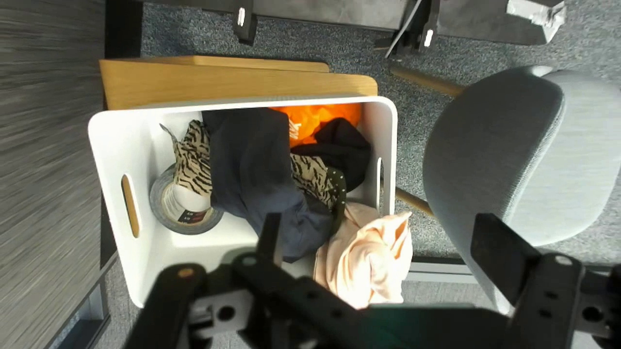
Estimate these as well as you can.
**Kindly provide the distance between the dark garment at pixel [252, 165] and the surface at [288, 94]. I need it in cm.**
14.4 centimeters

**The dark garment at pixel [252, 165] is less than 20 centimeters from camera, true? Write 1 for yes and 0 for no.**
0

**Checking: how far is the surface at [217, 148] from the surface at [287, 249] (cm)?**
17.5 centimeters

**What's farther from the viewpoint: the surface at [444, 258] or the surface at [287, 249]?**
the surface at [444, 258]

**What's farther from the viewpoint: the surface at [426, 58] or the surface at [217, 148]?**
the surface at [426, 58]

**how far away is the surface at [288, 94] from the camera in this shot
I need it in cm.**
52.3 centimeters

**Distance of the surface at [297, 227] from the lens (cm)?**
48.9 centimeters

